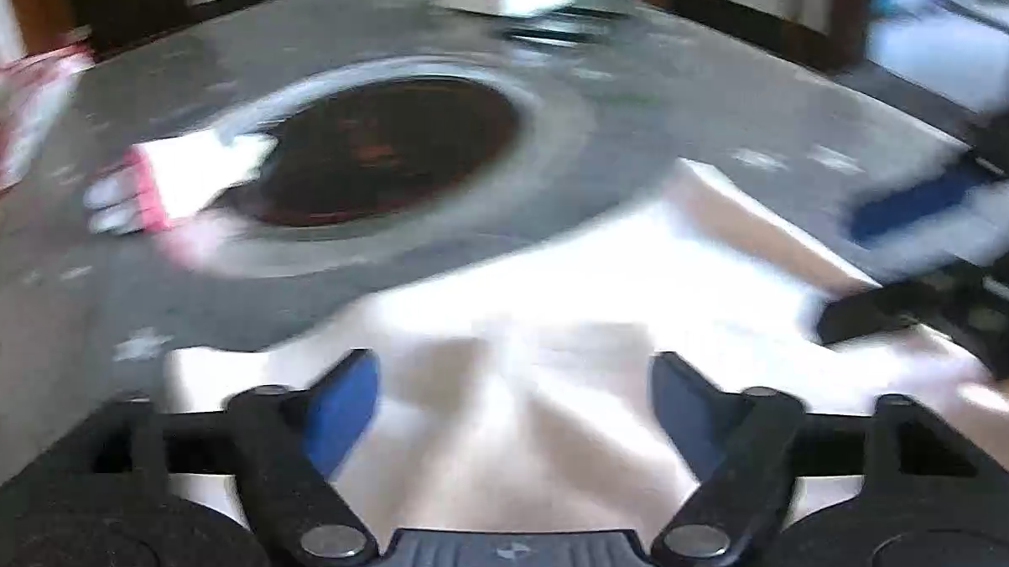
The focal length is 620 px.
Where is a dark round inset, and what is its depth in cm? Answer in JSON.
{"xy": [387, 146], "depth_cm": 43.0}
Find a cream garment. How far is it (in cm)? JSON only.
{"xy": [513, 418], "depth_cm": 21.6}
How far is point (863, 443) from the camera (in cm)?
7.8
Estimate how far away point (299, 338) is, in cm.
27.2
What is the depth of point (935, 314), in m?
0.14
